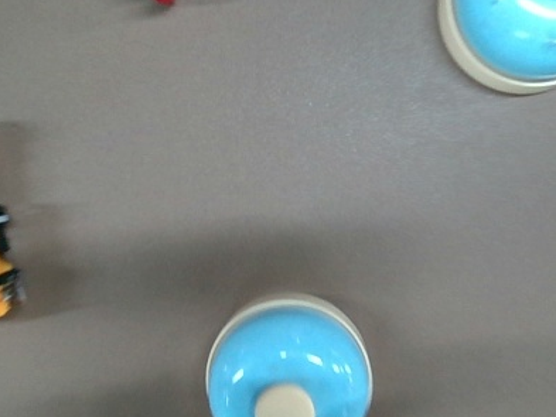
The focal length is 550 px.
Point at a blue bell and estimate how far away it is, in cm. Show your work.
Position in the image: (289, 385)
Endpoints: (207, 383), (371, 383)
Span in the image = 371 - 207 = 164 px
True span ≈ 5.9 cm
Depth = focal length * true span / span in the image = 550 * 5.9 / 164 = 19.8 cm
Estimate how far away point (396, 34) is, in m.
0.204
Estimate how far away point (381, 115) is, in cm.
20.7
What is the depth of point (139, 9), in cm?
20.7
